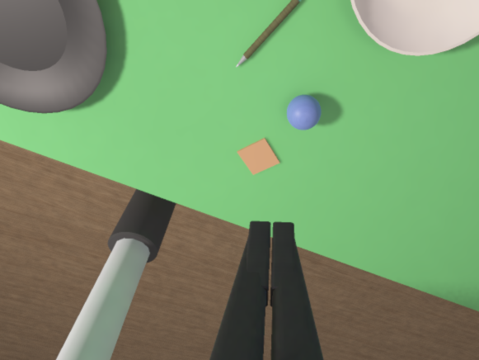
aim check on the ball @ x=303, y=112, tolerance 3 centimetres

no

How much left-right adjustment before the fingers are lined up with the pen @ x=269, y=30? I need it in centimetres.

1.0 to the left

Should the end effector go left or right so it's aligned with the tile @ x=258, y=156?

left

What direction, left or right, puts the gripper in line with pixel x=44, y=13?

left

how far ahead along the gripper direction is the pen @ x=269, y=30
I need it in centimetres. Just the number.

28.5

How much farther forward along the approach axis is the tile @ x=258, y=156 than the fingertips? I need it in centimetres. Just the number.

29.0

